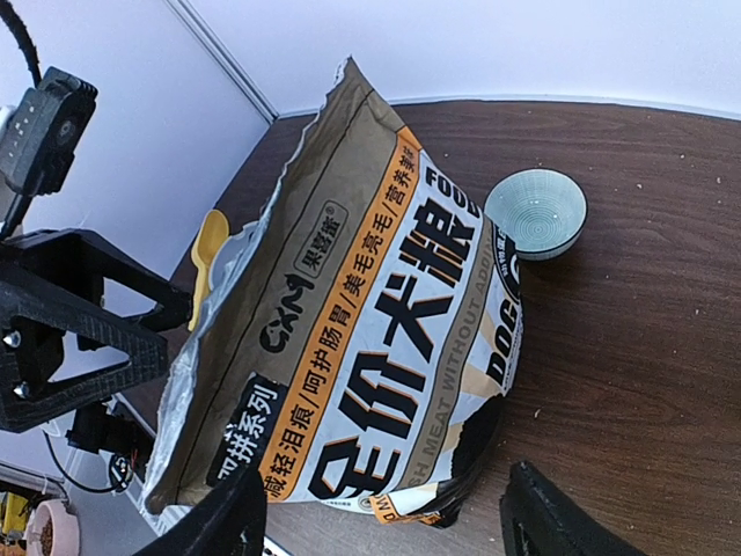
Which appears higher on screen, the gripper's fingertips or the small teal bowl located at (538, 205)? the small teal bowl located at (538, 205)
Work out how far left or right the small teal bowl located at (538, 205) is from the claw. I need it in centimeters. 18.3 cm to the right
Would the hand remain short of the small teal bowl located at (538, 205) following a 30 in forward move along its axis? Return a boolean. false
